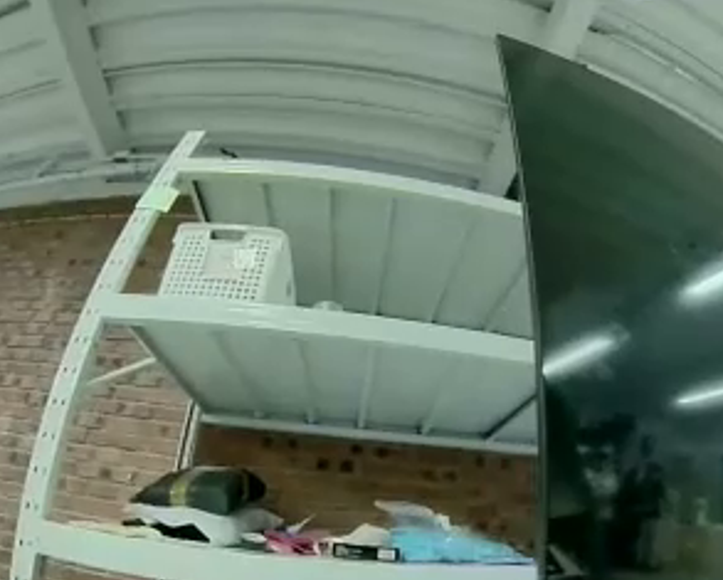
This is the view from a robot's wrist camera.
Operator: Let me know the depth of the spot at pixel 665,455. (in centimetres) Round it. Digits only.
Robot: 19
Operator: Let me know the depth of the spot at pixel 613,561. (in centimetres) Round it. Digits only.
Robot: 15
Operator: Let me know the depth of the spot at pixel 391,425. (in centimetres) Round it. Digits only.
Robot: 113
Operator: Let me know the depth of the spot at pixel 122,554. (in centimetres) Round it. Digits only.
Robot: 41
Operator: Let me know the depth of the spot at pixel 425,534. (in centimetres) Round it. Digits only.
Robot: 63
